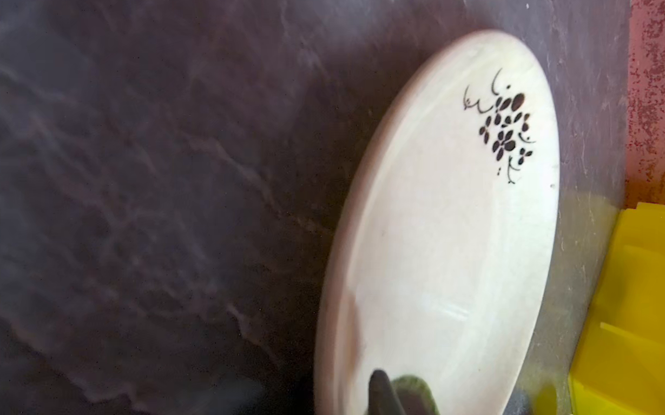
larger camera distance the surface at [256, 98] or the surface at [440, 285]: The surface at [440, 285]
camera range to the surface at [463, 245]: 14.5 cm
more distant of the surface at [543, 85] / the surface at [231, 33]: The surface at [543, 85]
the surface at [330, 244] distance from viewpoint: 9.8 cm
